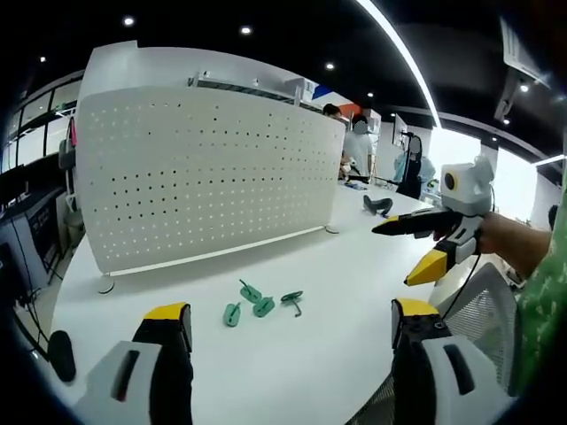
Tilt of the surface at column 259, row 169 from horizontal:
90°
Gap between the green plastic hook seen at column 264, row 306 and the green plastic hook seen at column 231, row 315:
1in
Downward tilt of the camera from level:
20°
